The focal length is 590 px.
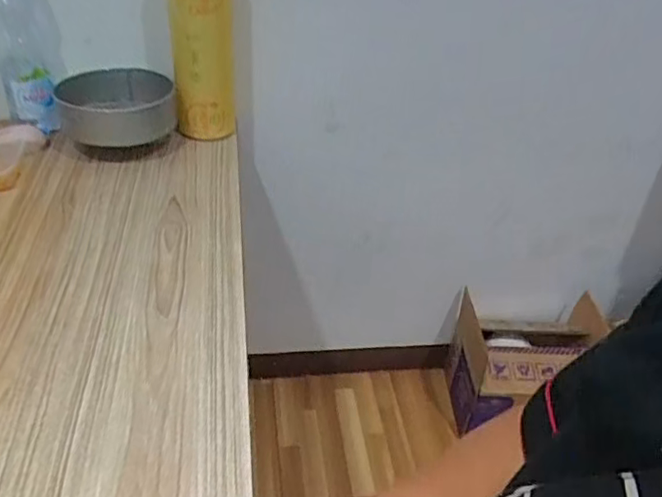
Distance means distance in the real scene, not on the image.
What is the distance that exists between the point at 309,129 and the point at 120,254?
0.555 meters

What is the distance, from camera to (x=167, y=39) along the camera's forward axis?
97.5 cm

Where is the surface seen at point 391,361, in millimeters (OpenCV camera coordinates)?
(178, 332, 1730)

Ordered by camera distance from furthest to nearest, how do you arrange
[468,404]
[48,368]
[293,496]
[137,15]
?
1. [468,404]
2. [293,496]
3. [137,15]
4. [48,368]

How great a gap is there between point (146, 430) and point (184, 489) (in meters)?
0.079

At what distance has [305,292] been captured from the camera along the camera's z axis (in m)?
1.512

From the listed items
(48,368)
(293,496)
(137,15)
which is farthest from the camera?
(293,496)

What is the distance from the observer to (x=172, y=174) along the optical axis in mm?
953

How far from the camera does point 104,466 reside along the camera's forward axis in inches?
21.41

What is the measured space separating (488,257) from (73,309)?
1.129 m

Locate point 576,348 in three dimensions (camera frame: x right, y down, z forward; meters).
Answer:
(0.665, 0.270, 1.615)

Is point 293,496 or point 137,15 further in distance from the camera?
point 293,496

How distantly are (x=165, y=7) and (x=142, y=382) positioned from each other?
0.624 metres

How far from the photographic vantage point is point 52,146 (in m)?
0.991

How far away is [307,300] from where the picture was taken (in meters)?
1.533

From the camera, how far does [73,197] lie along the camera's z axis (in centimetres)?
89.8

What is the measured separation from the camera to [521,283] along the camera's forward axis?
1.687 metres

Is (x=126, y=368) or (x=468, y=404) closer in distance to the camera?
(x=126, y=368)

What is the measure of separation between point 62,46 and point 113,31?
0.345ft

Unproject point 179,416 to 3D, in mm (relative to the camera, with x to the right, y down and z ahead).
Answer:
(-155, 173, 595)

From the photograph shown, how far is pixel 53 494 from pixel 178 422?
0.416 ft

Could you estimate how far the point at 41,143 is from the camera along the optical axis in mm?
979
